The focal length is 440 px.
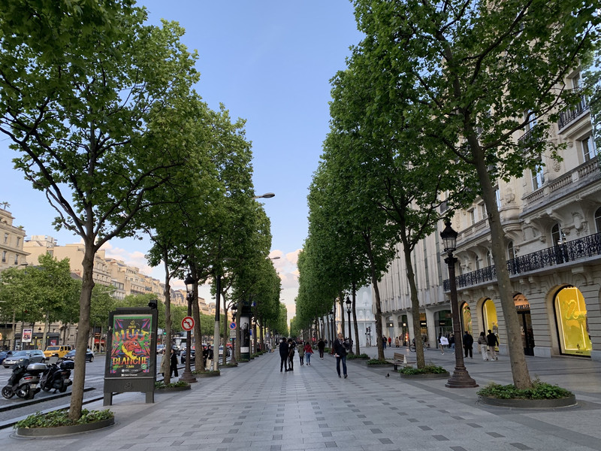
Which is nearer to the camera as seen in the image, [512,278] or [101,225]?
[101,225]

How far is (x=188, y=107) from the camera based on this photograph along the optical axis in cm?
1177

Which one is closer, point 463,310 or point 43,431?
point 43,431

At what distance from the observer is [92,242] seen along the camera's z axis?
1069cm

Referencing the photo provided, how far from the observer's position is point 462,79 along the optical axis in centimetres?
1195

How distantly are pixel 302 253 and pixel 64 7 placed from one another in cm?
6771

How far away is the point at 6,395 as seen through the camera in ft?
53.5

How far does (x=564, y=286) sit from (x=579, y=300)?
125 centimetres

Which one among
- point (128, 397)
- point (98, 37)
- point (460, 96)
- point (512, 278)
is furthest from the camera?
point (512, 278)

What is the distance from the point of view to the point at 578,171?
2177cm

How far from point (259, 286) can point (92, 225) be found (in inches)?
1325

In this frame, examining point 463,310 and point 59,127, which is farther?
point 463,310

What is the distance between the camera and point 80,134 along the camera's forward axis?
11.1 m

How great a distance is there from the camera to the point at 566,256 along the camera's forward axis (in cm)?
2298

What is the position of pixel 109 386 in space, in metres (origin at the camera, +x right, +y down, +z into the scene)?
(-5.71, 4.81, 13.11)

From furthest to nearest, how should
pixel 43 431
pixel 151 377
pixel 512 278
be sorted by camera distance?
pixel 512 278, pixel 151 377, pixel 43 431

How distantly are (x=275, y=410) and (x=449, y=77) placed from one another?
9830mm

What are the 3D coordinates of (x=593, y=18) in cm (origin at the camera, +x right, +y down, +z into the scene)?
(594, -420, 891)

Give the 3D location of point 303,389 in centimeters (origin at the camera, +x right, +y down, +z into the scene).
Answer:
(10, 609, 1628)

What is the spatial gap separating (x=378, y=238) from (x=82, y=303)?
1661 centimetres

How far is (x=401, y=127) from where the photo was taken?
1163 centimetres

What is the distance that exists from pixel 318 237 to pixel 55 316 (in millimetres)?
48064

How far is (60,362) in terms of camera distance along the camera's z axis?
765 inches
